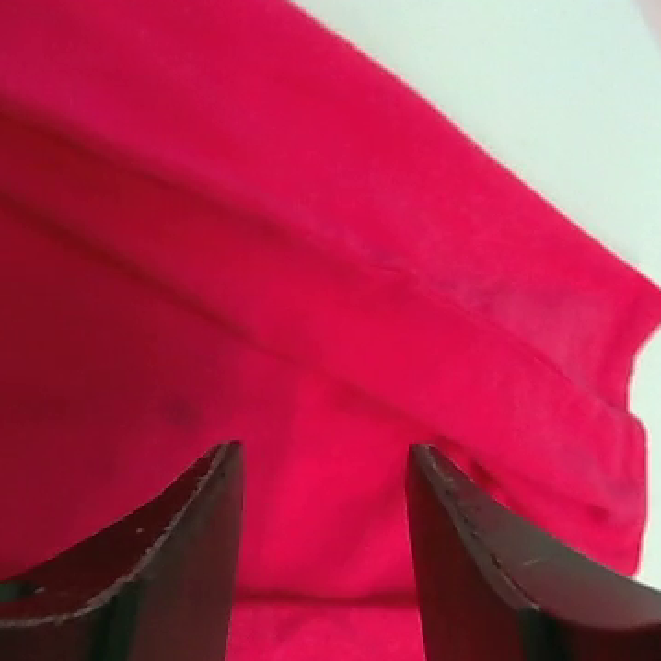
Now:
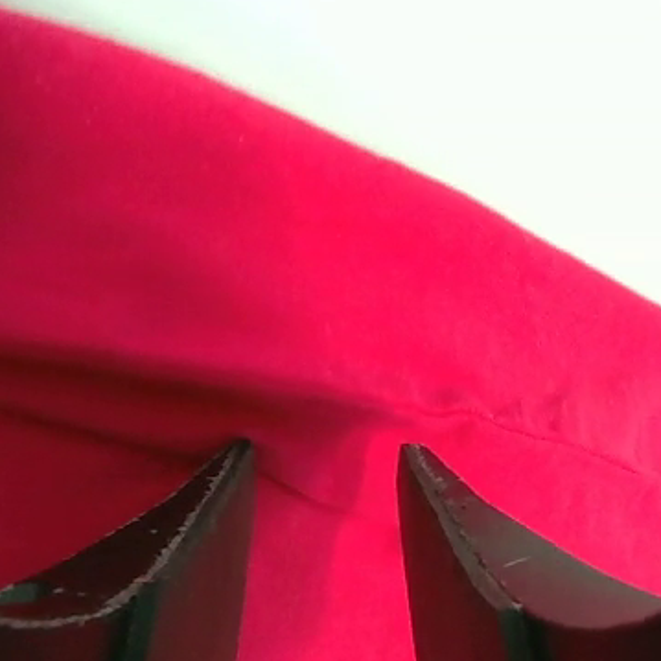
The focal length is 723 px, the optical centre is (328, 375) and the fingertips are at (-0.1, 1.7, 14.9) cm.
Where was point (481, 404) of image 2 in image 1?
[418, 271]
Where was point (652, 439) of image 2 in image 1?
[584, 359]
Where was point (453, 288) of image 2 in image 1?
[401, 171]
